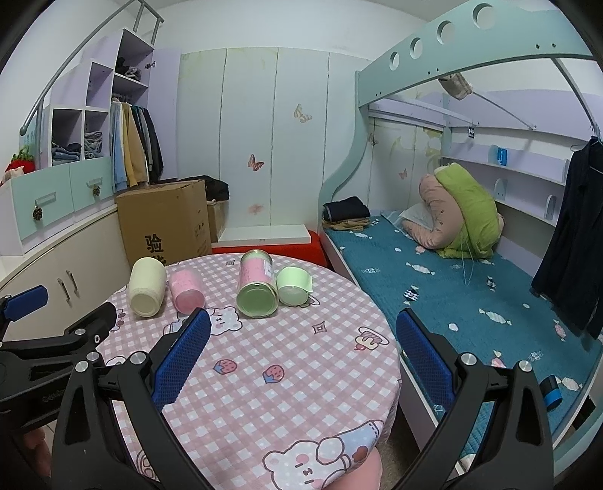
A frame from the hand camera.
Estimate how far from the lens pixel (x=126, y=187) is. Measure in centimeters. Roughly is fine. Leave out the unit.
103
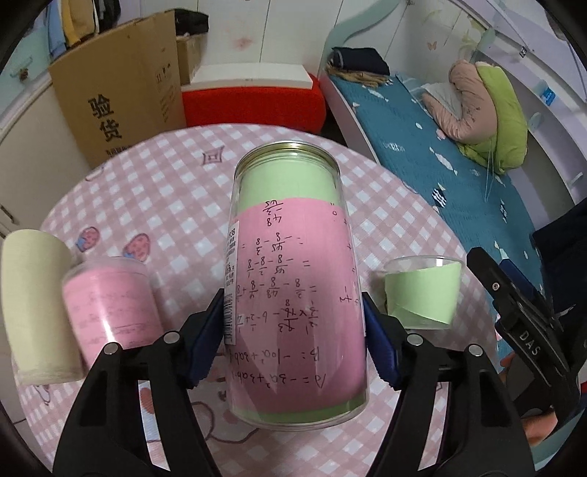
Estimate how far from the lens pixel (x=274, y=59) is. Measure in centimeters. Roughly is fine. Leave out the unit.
106
